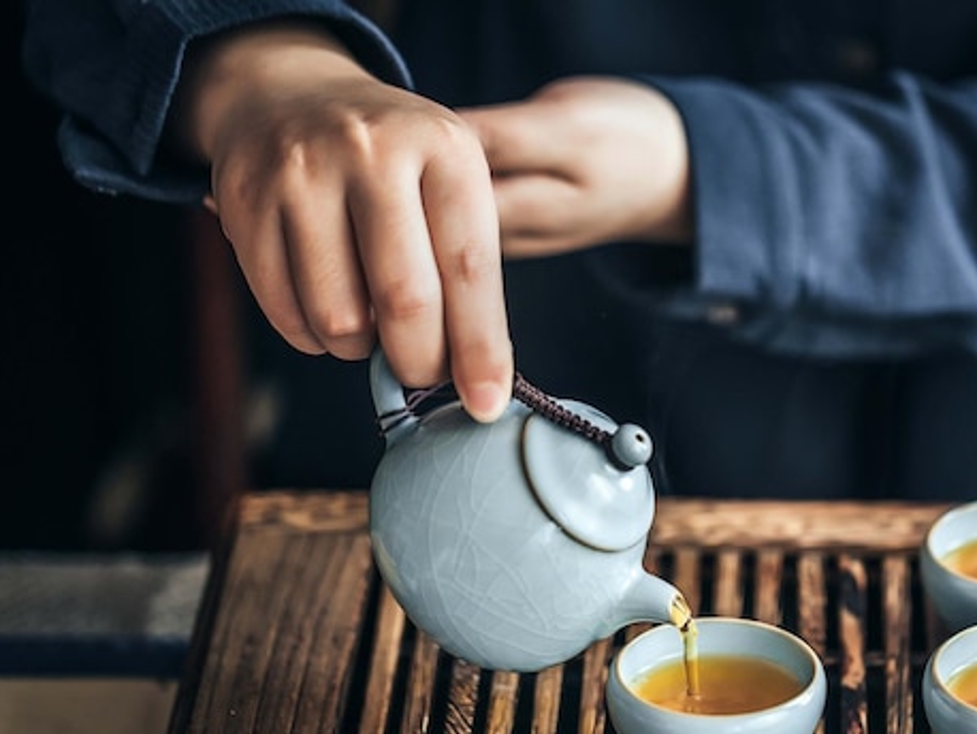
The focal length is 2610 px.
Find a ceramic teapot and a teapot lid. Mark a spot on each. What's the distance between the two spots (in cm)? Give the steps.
Ceramic teapot: pixel (515, 525), depth ≈ 81.1 cm
Teapot lid: pixel (591, 479), depth ≈ 81.4 cm
Difference in the image plane ≈ 2.8 cm
Depth difference = 81.4 − 81.1 = 0.3 cm
Distance = √(difference in the image plane² + depth difference²) = √(2.8² + 0.3²) = 2.8 cm
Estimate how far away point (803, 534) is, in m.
1.001
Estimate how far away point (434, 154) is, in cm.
80.2
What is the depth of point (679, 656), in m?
0.885
